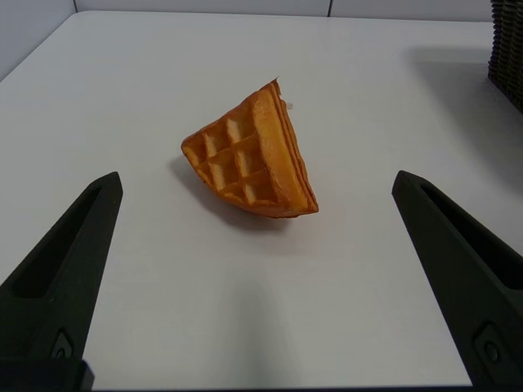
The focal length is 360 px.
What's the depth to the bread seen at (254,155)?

About 0.229 m

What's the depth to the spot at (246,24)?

About 0.545 m

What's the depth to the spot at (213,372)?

About 0.169 m

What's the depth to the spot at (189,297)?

About 0.200 m

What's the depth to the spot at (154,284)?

About 0.205 m

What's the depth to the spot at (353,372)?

About 0.174 m

